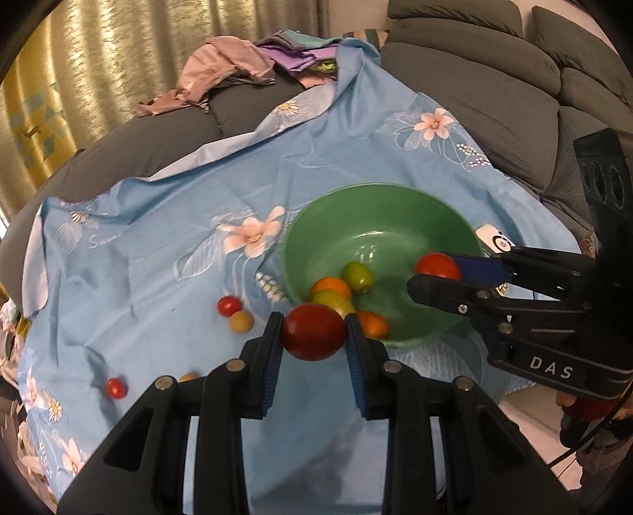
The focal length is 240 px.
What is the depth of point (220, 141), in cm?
48.8
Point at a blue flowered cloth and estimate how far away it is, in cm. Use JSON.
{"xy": [128, 272], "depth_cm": 31.1}
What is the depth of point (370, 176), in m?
0.447
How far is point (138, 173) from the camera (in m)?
0.406
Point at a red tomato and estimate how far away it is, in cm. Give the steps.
Pixel: (313, 329)
Endpoints: (313, 304), (313, 361)
Apparent size = 361 - 304 = 57 px
True size: about 2.6 cm
Distance = focal length * true size / apparent size = 240 * 2.6 / 57 = 10.9 cm
